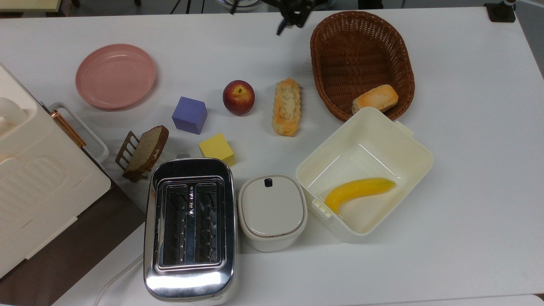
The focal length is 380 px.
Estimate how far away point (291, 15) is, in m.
0.671
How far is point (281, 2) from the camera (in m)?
0.621
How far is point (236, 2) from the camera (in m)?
0.656
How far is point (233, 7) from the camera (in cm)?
66.7
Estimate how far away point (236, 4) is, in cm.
65.9
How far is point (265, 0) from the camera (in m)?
0.637
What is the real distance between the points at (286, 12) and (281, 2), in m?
0.025
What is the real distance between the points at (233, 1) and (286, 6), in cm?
9.2
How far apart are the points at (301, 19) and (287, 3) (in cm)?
4.0
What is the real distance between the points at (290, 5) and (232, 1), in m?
0.102
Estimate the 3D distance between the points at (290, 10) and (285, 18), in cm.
2.0
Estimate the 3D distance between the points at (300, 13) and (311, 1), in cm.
2.8
